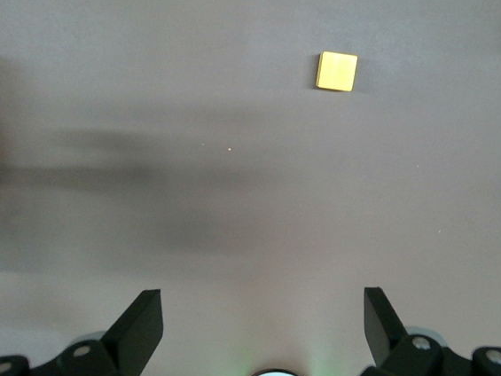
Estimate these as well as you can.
the yellow block seen at (335, 73) left or right of hand ... right
the yellow block seen at (335, 73) along-axis offset from the gripper tips ... 13.5 inches
